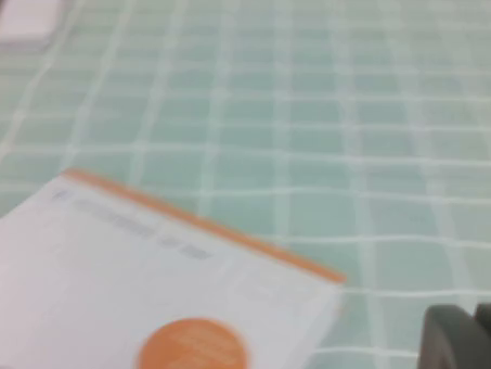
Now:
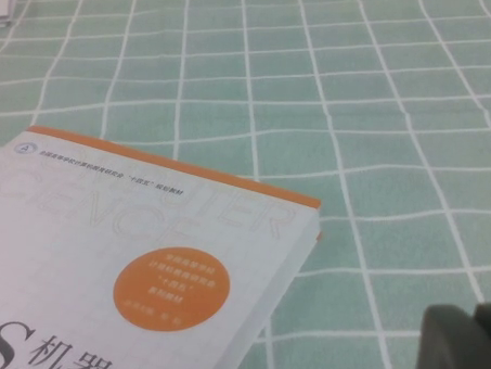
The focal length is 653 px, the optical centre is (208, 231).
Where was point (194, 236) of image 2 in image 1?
[216, 306]
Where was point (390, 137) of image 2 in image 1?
[417, 203]
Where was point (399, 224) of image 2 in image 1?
[419, 303]
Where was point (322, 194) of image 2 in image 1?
[345, 263]
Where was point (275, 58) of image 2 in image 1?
[308, 103]
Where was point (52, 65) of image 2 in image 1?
[87, 97]
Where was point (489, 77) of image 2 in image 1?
out of view
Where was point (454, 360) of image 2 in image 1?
on the gripper
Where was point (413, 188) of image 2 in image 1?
[436, 263]
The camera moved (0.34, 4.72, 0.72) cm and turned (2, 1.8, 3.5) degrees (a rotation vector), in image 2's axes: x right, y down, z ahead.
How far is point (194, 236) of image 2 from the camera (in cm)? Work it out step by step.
In image 1: (216, 306)
Lens distortion: small
Without the rotation = (216, 306) rotated by (-2, -1.8, -3.5) degrees = (201, 329)
Shift in y = 329 - 236 = 93 px
Pixels from centre = 329 - 231 = 98 px
Depth = (focal length · move down - pixels from centre · move ahead) / shift = (653 · 4.72 - 98 · 0.72) / 93 = (3082.16 - 70.56) / 93 = 3011.6 / 93 = 32.4 cm
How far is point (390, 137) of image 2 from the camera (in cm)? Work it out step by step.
In image 1: (417, 203)
Lens distortion: small
Without the rotation = (417, 203) rotated by (-2, -1.8, -3.5) degrees = (393, 214)
Shift in y = 214 - 137 = 77 px
Pixels from centre = 214 - 231 = -17 px
Depth = (focal length · move down - pixels from centre · move ahead) / shift = (653 · 4.72 - (-17) · 0.72) / 77 = (3082.16 - (-12.24)) / 77 = 3094.4 / 77 = 40.2 cm
